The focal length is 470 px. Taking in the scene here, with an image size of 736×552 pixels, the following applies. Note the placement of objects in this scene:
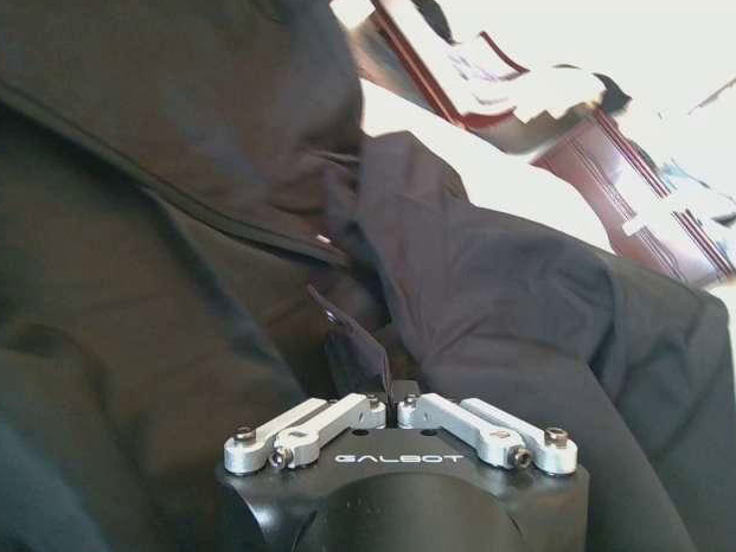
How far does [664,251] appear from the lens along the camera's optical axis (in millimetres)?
2578

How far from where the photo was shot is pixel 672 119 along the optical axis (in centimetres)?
293.5

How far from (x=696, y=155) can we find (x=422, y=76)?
5.800ft

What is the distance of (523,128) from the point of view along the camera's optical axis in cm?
285.4

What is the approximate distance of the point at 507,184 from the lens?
816 mm

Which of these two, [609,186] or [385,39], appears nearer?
[609,186]

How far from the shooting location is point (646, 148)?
8.731ft

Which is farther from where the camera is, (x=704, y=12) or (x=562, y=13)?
(x=562, y=13)

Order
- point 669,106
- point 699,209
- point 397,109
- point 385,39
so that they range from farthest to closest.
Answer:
point 385,39
point 669,106
point 699,209
point 397,109

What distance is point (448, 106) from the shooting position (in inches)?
118.03

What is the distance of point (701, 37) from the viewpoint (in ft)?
9.369

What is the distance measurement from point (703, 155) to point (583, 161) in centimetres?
74.0

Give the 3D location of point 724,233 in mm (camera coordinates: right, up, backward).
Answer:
(1906, 225, -2488)

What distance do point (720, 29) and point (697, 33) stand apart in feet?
0.346

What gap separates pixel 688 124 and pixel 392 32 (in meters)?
1.979

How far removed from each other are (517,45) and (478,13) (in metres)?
0.448

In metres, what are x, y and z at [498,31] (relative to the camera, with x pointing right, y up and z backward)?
(0.996, 1.872, -3.556)

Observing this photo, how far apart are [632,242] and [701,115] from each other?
94.3cm

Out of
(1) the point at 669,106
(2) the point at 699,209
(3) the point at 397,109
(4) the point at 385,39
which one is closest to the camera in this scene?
(3) the point at 397,109

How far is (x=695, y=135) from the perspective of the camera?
2847 mm

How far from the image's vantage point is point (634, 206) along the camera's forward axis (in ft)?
8.714

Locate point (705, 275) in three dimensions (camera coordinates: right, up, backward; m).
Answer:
(1.795, 0.003, -2.471)
